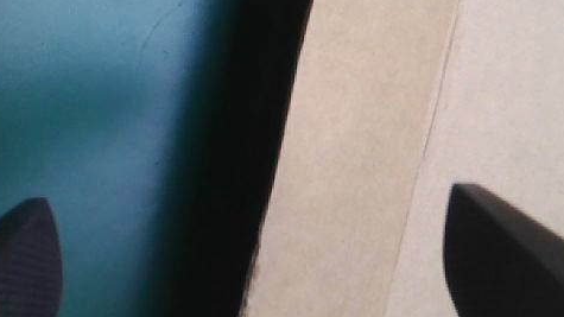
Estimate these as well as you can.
offset fingertips→the box at (x=380, y=62), gripper frame, all three axes -> 4.6 cm right, 0.7 cm up and 8.8 cm forward
